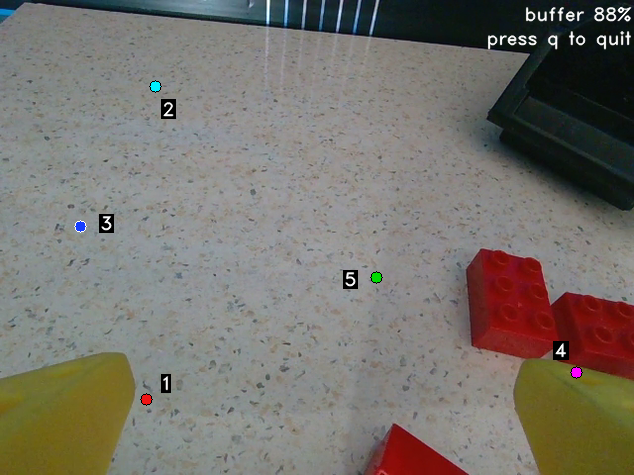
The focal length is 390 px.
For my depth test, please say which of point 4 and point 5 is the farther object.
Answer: point 5
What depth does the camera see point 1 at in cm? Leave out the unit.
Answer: 15.0
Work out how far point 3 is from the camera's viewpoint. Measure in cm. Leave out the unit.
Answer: 20.0
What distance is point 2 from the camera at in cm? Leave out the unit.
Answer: 29.4
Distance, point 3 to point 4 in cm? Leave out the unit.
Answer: 21.8
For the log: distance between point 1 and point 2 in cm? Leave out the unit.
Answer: 23.7
